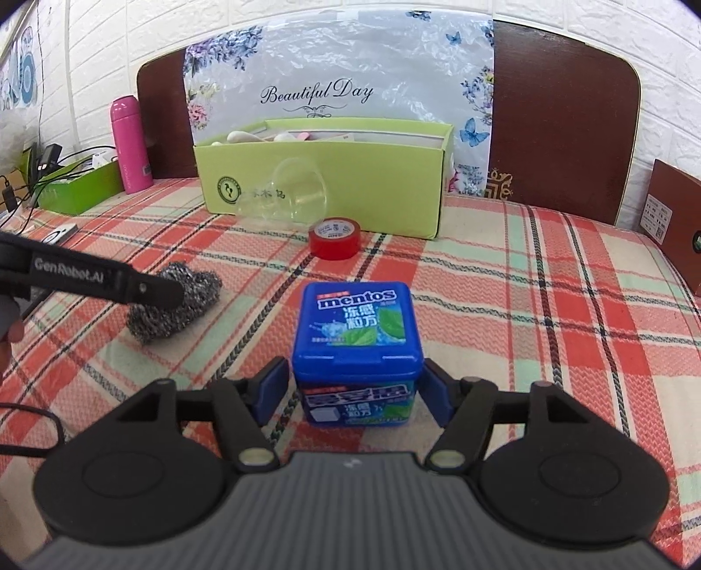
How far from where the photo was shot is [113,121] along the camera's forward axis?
1.430 ft

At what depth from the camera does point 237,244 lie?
0.308 m

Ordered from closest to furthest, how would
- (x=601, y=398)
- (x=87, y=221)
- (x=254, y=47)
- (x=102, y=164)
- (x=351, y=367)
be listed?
(x=351, y=367)
(x=601, y=398)
(x=254, y=47)
(x=87, y=221)
(x=102, y=164)

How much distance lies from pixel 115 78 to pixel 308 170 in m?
0.641

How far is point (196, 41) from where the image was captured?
404 millimetres

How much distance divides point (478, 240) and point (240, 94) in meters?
0.405

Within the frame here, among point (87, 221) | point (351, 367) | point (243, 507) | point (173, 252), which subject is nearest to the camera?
point (243, 507)

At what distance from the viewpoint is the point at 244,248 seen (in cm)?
30.1

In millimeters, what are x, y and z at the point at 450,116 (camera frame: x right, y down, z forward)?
(126, -212, 361)

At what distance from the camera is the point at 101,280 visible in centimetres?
11.7

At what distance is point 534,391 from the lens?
80 mm

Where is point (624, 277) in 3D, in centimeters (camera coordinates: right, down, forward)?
(27.5, -0.6, 24.3)

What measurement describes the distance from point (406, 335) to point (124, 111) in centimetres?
64.1

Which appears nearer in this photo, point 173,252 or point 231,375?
point 231,375

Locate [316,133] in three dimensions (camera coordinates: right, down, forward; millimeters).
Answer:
(-50, -211, 425)

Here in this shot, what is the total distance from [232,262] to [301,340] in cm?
19.2

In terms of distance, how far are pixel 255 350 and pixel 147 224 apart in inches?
11.56

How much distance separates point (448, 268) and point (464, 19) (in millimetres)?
317

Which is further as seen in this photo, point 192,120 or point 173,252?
point 192,120

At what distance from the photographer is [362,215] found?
1.004 ft

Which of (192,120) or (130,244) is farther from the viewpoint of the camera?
(192,120)

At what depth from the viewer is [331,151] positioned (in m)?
0.276

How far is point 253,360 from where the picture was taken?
0.629ft
